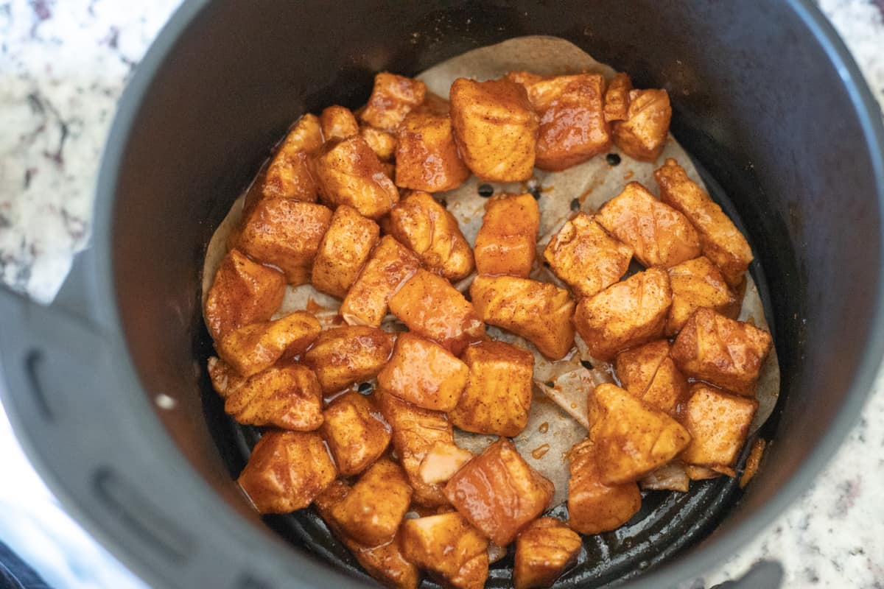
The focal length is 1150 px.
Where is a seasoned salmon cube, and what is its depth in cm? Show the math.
Location: (706, 221)
Edges: (663, 164), (744, 273)
Span in the image = sqrt((744 - 663)^2 + (273 - 164)^2) = 136 px
Real span: about 4.4 cm
Distance from the camera = focal length * real span / span in the image = 1150 * 4.4 / 136 = 37.2 cm
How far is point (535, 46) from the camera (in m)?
0.386
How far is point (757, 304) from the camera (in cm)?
37.8
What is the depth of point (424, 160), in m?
0.377
